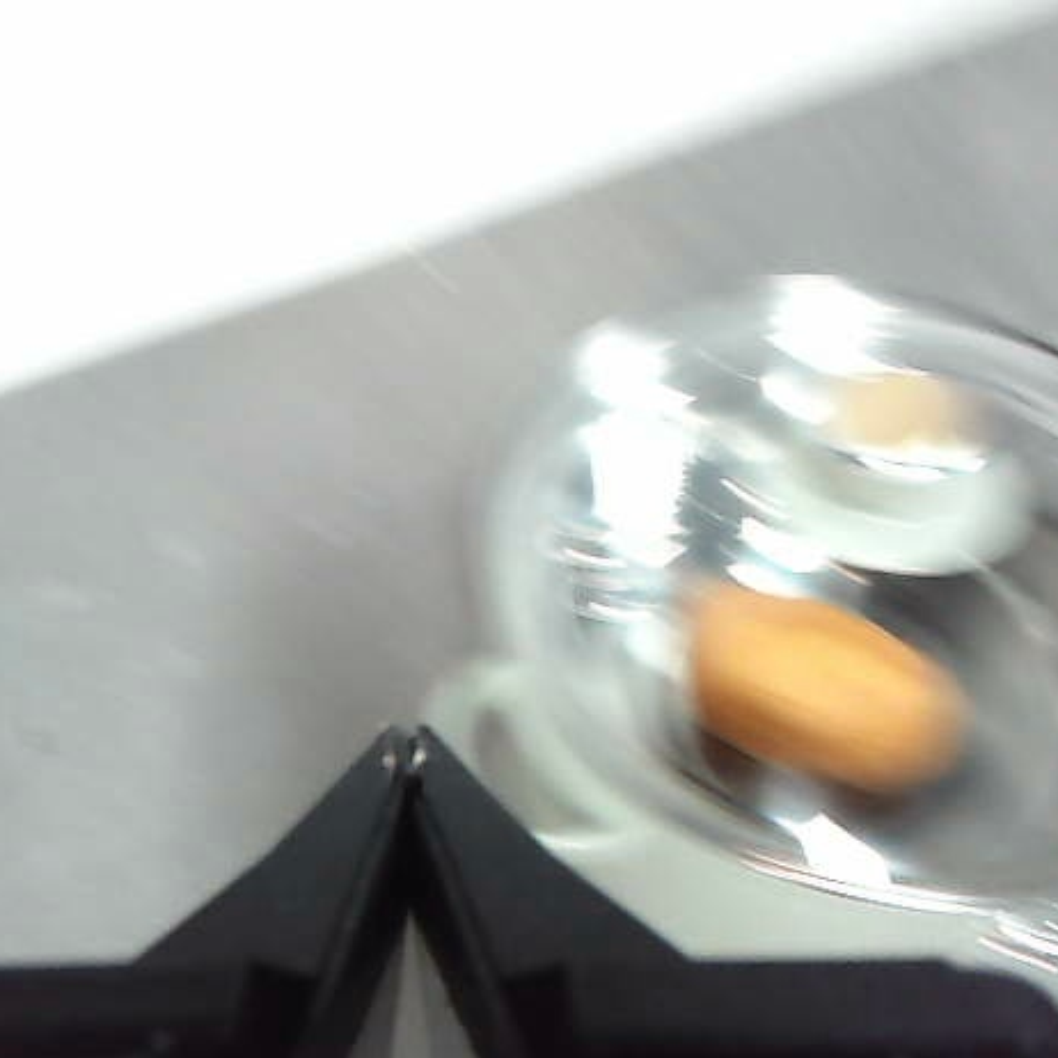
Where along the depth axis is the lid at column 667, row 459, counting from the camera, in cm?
40.2

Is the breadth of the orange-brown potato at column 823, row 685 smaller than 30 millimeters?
no

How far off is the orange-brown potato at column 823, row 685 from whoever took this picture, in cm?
35.3

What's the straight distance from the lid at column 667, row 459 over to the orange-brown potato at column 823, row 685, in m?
0.103

